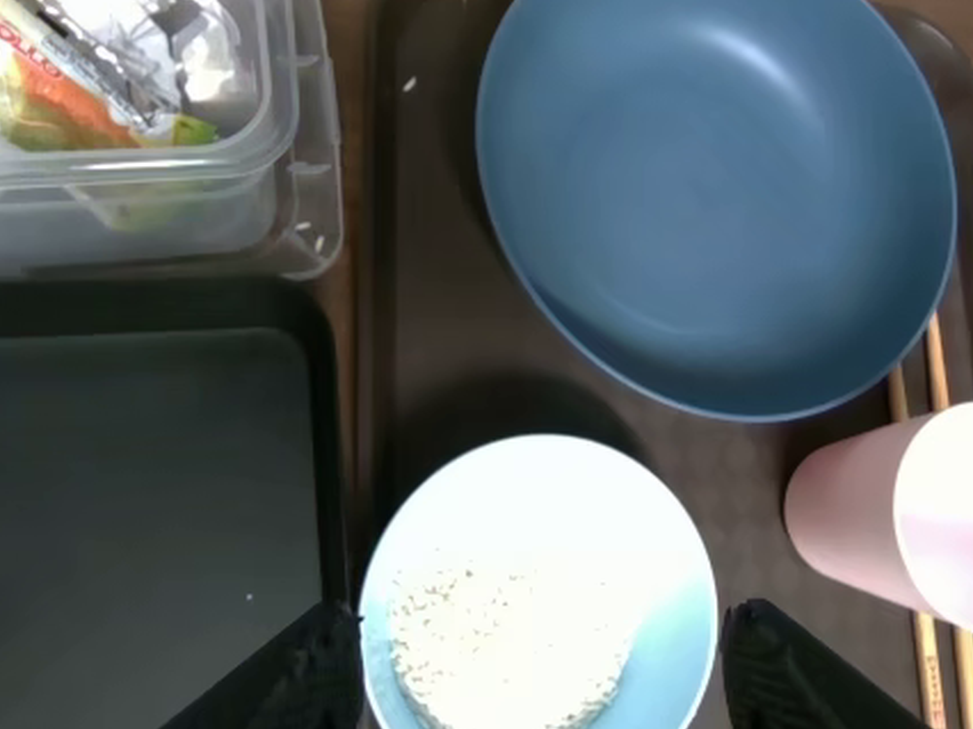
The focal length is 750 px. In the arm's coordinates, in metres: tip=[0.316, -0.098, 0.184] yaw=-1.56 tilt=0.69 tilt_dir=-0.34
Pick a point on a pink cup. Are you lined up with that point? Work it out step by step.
Pink cup: at (935, 510)
Going straight down, the gripper lands at: (405, 563)
Error right in the picture: about 0.201 m
Error up in the picture: about 0.019 m
Picture right, in the arm's axes = (cos(yaw), sin(yaw)) = (cos(-1.56), sin(-1.56)) = (0.011, -1.000)
Picture up, in the arm's axes = (-sin(yaw), cos(yaw)) = (1.000, 0.011)
Move = error right * picture right + error up * picture up = 0.201 * (0.011, -1.000) + 0.019 * (1.000, 0.011) = (0.021, -0.201) m
Goal = tip + move = (0.316, -0.098) + (0.021, -0.201) = (0.337, -0.299) m
Length of the move = sqrt(0.021^2 + (-0.201)^2) = 0.202 m
Lined up (within 0.02 m)? 0.202 >= 0.02, so no
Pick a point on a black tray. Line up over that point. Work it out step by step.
Black tray: at (71, 433)
Going straight down, the gripper lands at: (405, 563)
Error right in the picture: about -0.113 m
Error up in the picture: about 0.042 m
Picture right, in the arm's axes = (cos(yaw), sin(yaw)) = (cos(-1.56), sin(-1.56)) = (0.011, -1.000)
Picture up, in the arm's axes = (-sin(yaw), cos(yaw)) = (1.000, 0.011)
Move = error right * picture right + error up * picture up = -0.113 * (0.011, -1.000) + 0.042 * (1.000, 0.011) = (0.041, 0.113) m
Goal = tip + move = (0.316, -0.098) + (0.041, 0.113) = (0.357, 0.015) m
Length of the move = sqrt(0.041^2 + 0.113^2) = 0.120 m
Lined up to begin with (within 0.02 m)? 0.120 >= 0.02, so no
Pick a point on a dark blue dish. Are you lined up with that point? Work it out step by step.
Dark blue dish: at (711, 145)
Going straight down, the gripper lands at: (405, 563)
Error right in the picture: about 0.132 m
Error up in the picture: about 0.181 m
Picture right, in the arm's axes = (cos(yaw), sin(yaw)) = (cos(-1.56), sin(-1.56)) = (0.011, -1.000)
Picture up, in the arm's axes = (-sin(yaw), cos(yaw)) = (1.000, 0.011)
Move = error right * picture right + error up * picture up = 0.132 * (0.011, -1.000) + 0.181 * (1.000, 0.011) = (0.182, -0.130) m
Goal = tip + move = (0.316, -0.098) + (0.182, -0.130) = (0.498, -0.228) m
Length of the move = sqrt(0.182^2 + (-0.130)^2) = 0.224 m
Lined up (within 0.02 m)? 0.224 >= 0.02, so no
